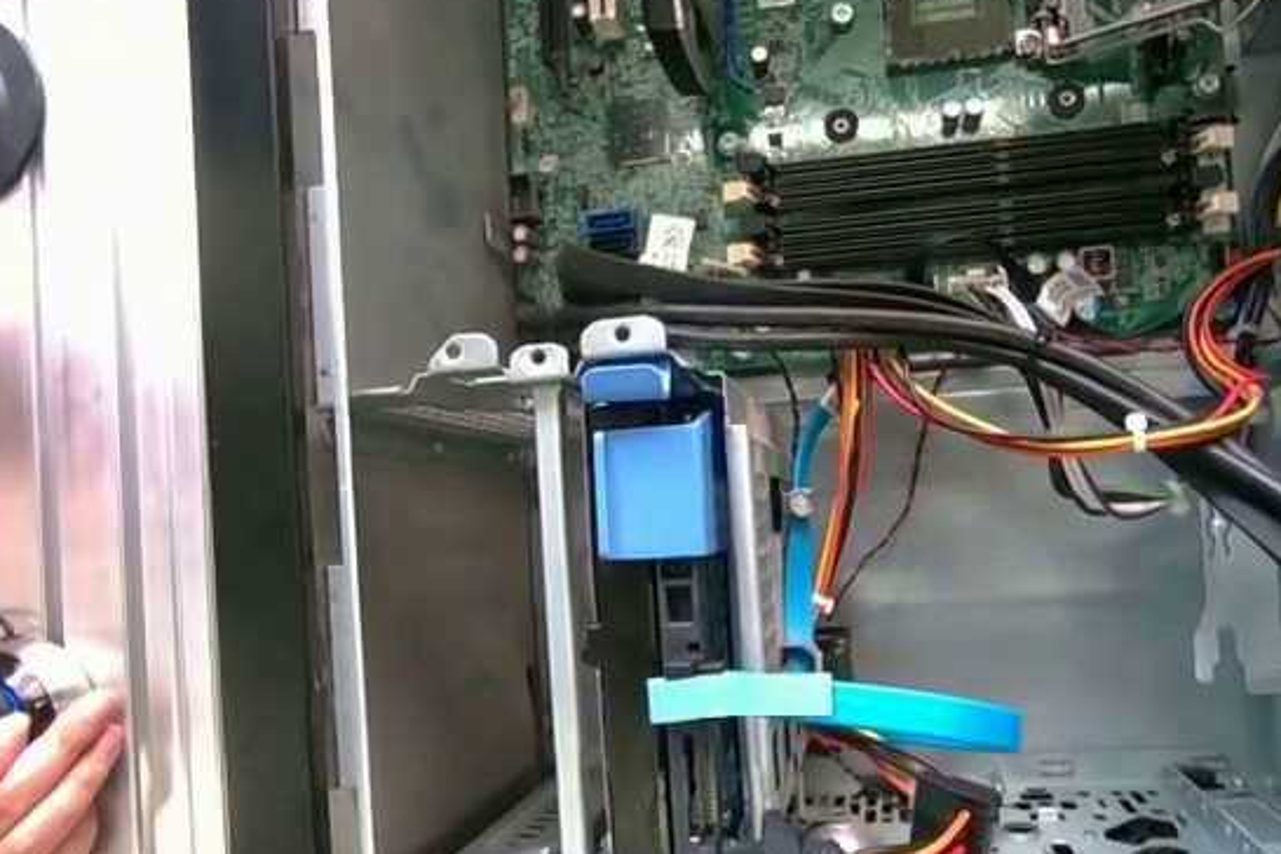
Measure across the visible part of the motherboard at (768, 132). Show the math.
Real span ~ 23.3 cm
Edge pixels: (512, 132), (1200, 132)
Span in pixels = 1200 - 512 = 688 px
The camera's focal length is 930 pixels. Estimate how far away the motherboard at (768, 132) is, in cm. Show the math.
Distance = focal length * real span / span in pixels = 930 * 23.3 / 688 = 31.5 cm
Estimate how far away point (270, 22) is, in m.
0.182
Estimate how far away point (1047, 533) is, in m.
0.325
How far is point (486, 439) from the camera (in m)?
0.305
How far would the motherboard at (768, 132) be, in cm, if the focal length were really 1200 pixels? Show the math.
Distance = focal length * real span / span in pixels = 1200 * 23.3 / 688 = 40.6 cm
